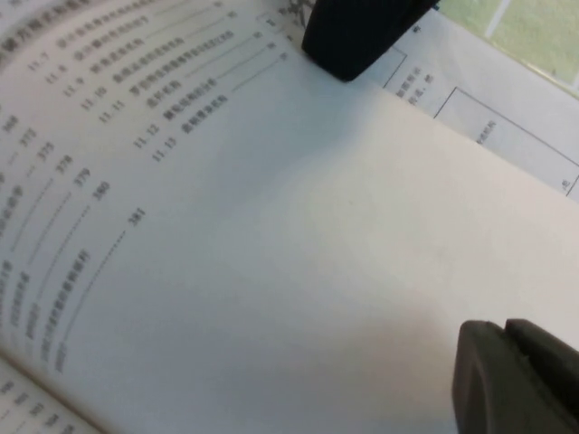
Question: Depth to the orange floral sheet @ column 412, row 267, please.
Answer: I can't answer that: there isn't an orange floral sheet in the photo.

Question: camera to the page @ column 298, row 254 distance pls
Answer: 15.0cm.

